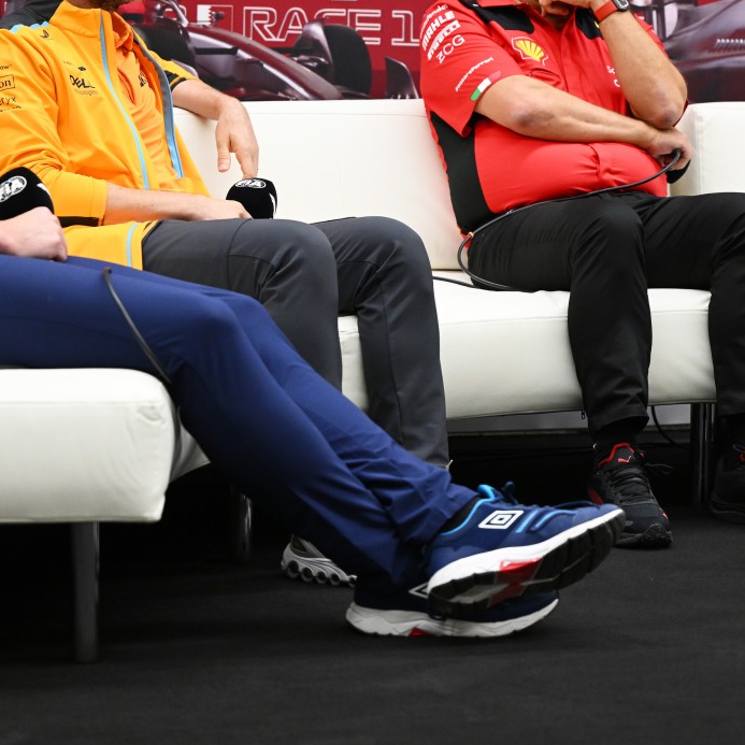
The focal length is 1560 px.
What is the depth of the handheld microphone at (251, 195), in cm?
274.8
